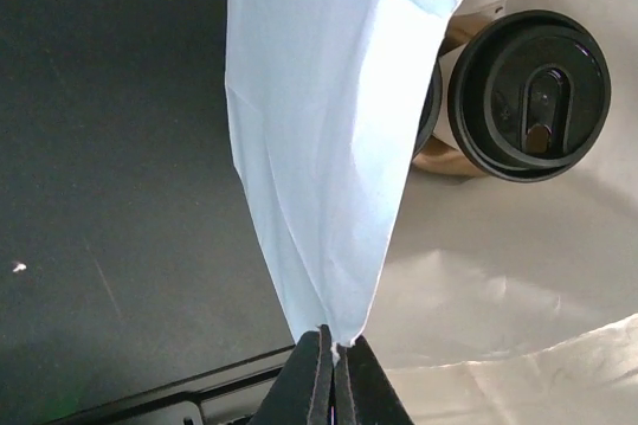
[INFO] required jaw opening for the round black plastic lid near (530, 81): 8.1 cm.
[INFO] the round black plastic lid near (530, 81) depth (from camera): 22.9 cm.
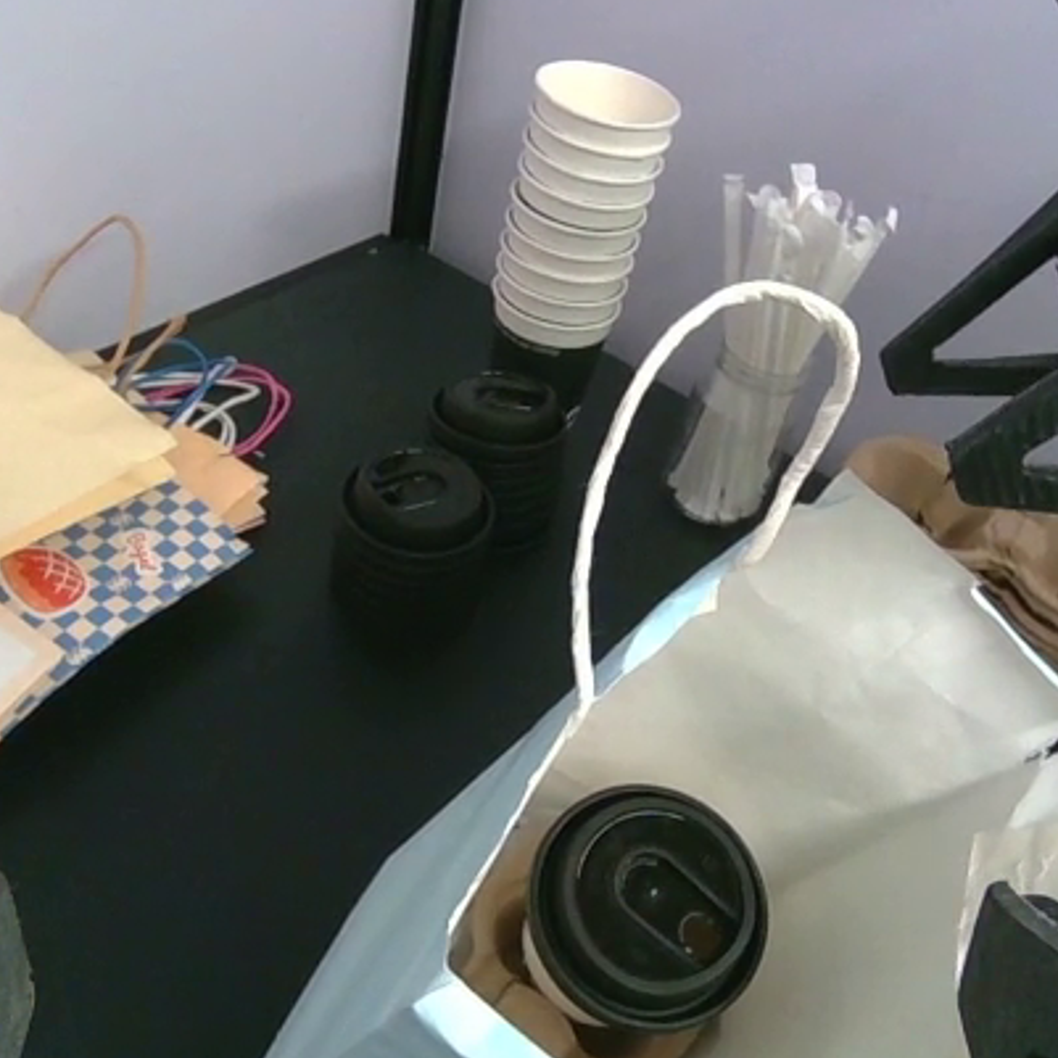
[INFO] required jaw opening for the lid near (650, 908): 8.5 cm.
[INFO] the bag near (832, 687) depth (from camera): 36.3 cm.
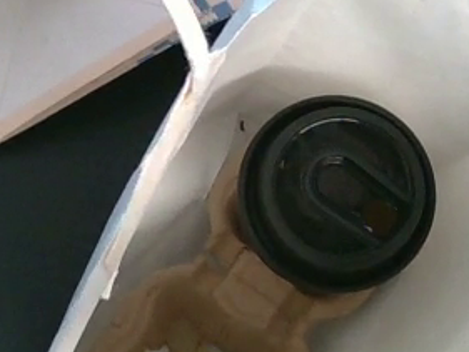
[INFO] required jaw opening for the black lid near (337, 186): 8.6 cm.
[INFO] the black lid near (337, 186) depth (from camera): 29.5 cm.
